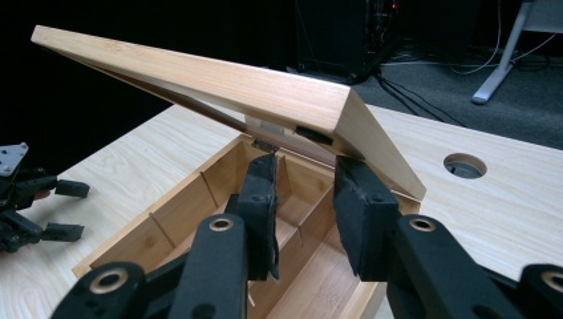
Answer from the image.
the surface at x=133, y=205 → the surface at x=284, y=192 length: 23 centimeters
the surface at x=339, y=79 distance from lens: 181 centimeters
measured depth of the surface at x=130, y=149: 53 centimeters
